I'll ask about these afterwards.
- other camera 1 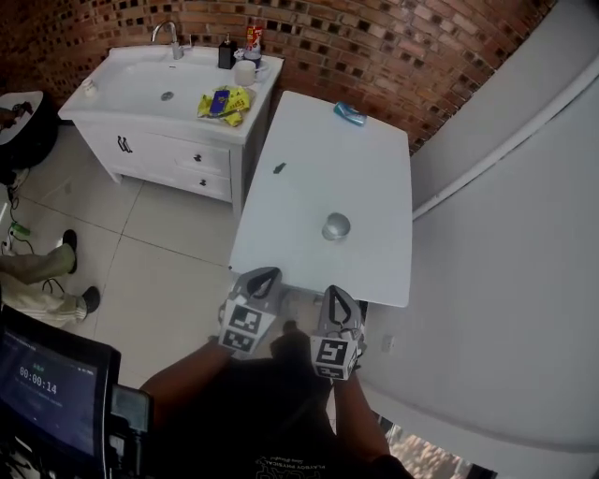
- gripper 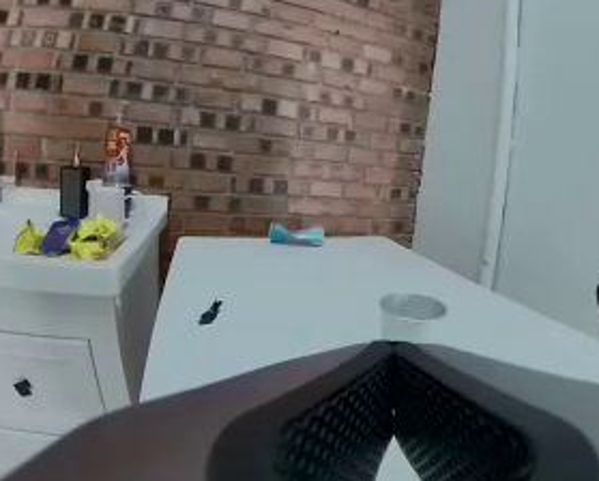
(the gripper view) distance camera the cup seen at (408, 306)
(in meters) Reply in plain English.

Depth: 0.361 m.

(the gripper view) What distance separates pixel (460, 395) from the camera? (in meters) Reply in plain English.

The camera is 0.074 m from pixel (460, 395).

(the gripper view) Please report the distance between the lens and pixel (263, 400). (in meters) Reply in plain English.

It's about 0.083 m away.

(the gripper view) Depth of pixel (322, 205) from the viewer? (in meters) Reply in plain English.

1.062 m.

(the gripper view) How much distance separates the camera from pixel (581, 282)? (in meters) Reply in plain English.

Its depth is about 0.541 m.

